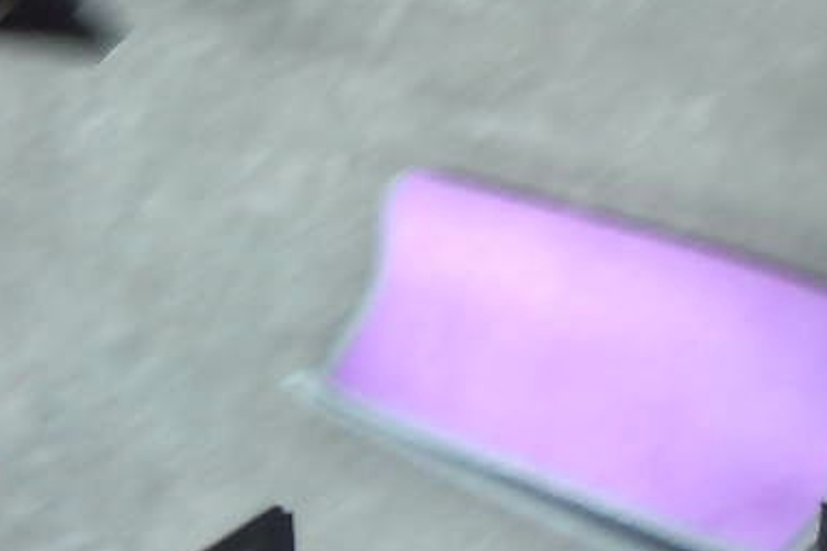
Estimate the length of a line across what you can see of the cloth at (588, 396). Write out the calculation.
Actual size ~ 12.9 cm
Edge pixels: (531, 518), (665, 234)
Size in the image = sqrt((665 - 531)**2 + (518 - 234)**2) = 314 px
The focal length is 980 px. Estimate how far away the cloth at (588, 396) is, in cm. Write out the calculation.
Distance = focal length * actual size / size in the image = 980 * 12.9 / 314 = 40.3 cm
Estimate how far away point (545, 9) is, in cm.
48.7
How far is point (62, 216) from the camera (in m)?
0.557
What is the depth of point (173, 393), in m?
0.490
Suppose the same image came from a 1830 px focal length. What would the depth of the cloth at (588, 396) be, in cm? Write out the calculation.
Distance = focal length * actual size / size in the image = 1830 * 12.9 / 314 = 75.2 cm
